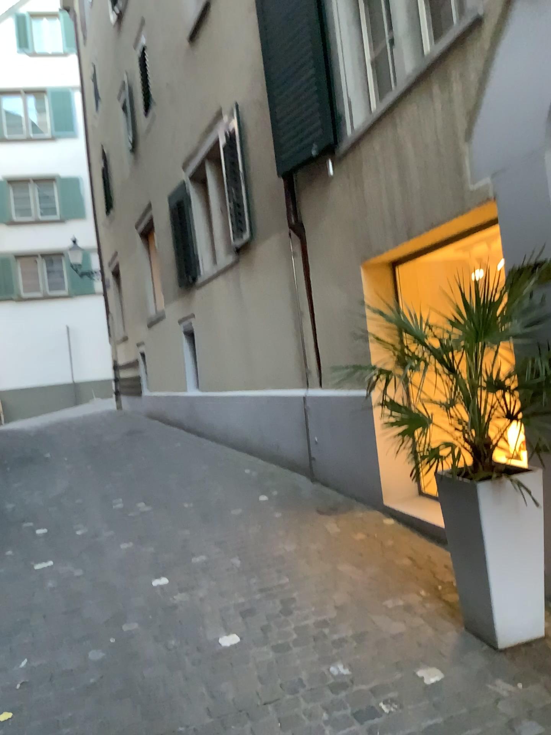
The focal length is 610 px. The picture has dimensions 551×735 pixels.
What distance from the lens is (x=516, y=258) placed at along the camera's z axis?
2857 mm

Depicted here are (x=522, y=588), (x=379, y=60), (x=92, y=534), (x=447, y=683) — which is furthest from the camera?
(x=92, y=534)

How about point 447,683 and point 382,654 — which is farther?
point 382,654

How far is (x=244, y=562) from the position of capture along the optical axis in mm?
3703

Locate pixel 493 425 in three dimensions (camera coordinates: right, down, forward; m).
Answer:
(0.83, 0.25, 2.31)

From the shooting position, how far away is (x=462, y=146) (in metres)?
3.14

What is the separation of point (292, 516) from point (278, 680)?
2117 mm

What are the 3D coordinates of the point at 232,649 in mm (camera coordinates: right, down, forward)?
(-185, 1277, 2695)

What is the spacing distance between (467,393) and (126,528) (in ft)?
10.4

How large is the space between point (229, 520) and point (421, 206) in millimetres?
2622

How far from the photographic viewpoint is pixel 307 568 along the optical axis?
3512 millimetres

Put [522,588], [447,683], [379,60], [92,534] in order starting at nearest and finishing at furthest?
[447,683] → [522,588] → [379,60] → [92,534]

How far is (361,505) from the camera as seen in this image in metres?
4.67

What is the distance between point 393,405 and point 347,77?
294 cm

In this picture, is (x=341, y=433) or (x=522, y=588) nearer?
(x=522, y=588)

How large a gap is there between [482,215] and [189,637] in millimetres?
2463

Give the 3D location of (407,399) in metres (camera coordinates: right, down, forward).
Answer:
(0.57, 0.17, 2.61)

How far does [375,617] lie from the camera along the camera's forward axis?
2846mm

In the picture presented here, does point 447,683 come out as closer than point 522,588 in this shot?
Yes

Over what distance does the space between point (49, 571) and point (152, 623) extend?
4.04 ft

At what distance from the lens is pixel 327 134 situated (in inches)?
179

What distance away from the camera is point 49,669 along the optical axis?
270cm

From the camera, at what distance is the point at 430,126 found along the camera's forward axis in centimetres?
338
